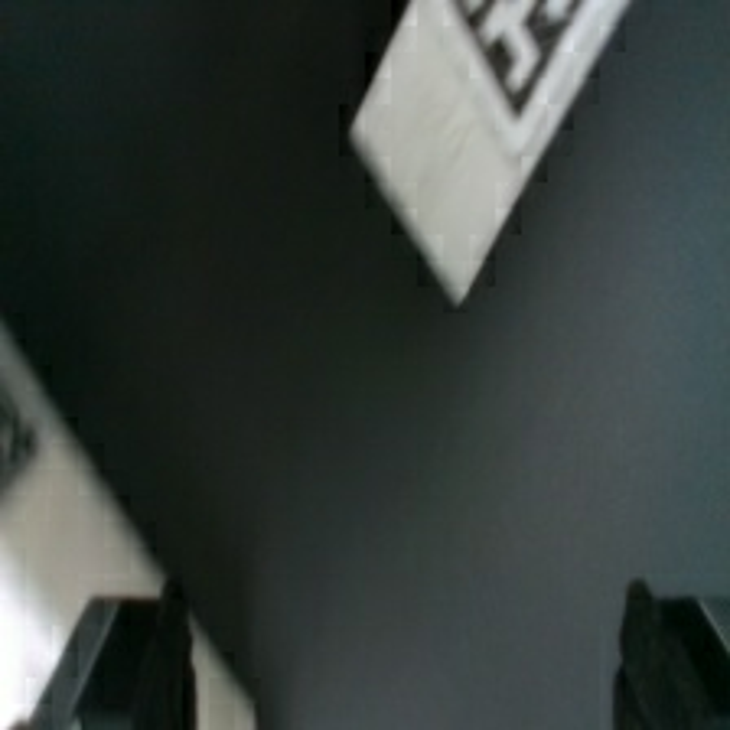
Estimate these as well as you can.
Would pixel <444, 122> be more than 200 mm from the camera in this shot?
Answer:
no
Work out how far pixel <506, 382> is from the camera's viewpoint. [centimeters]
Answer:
14.2 cm from the camera.
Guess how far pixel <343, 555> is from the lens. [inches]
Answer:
I'd estimate 5.9 in.
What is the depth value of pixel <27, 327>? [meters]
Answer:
0.138 m, roughly.
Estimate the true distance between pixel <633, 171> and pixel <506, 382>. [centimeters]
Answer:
Just about 4.4 cm.
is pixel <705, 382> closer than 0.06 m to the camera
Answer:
no
